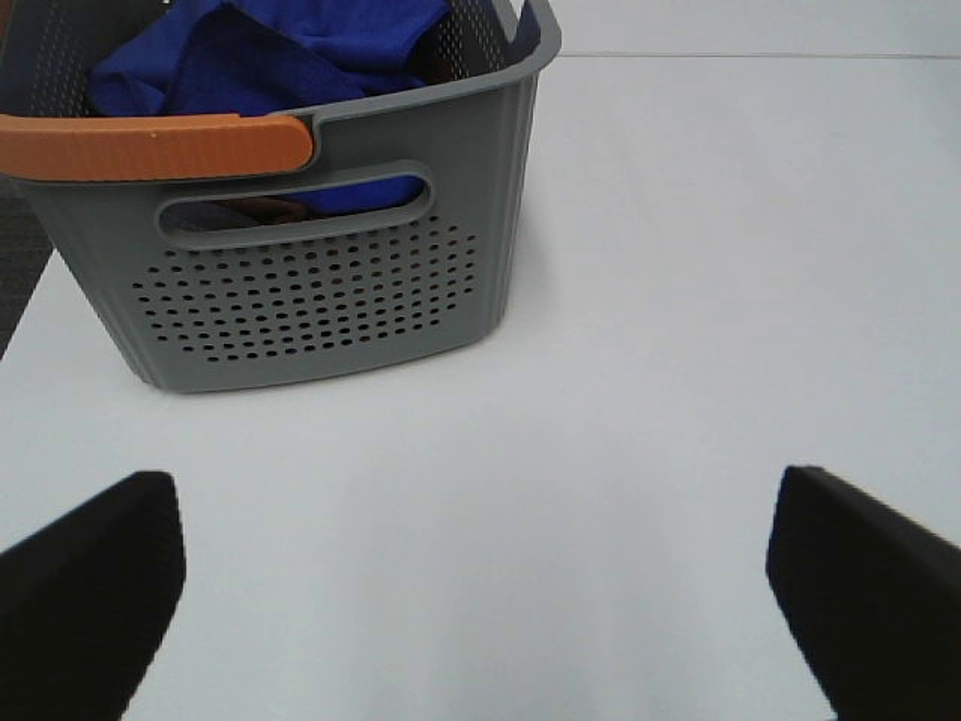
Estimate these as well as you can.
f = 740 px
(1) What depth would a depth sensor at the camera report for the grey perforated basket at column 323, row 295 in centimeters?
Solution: 38.1 cm.
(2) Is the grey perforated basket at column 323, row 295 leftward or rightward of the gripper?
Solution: Left.
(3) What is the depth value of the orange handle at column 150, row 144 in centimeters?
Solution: 28.9 cm.
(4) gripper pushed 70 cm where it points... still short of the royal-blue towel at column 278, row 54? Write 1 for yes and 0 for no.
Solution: 0
